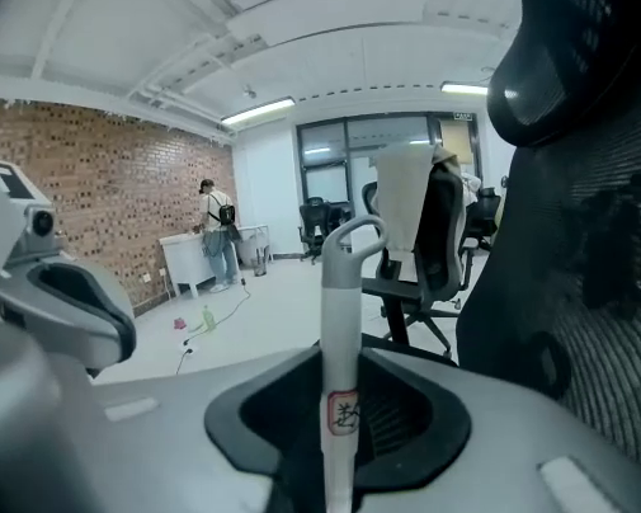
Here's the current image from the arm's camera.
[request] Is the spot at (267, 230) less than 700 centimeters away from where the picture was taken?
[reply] yep
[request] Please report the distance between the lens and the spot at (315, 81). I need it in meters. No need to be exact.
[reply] approx. 2.28 meters
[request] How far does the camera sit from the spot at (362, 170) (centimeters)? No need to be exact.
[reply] approx. 328 centimeters
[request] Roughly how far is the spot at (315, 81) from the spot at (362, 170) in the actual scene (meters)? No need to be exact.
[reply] approx. 1.70 meters
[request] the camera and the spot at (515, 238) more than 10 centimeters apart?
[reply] yep
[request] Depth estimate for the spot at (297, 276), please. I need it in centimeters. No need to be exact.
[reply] approx. 274 centimeters
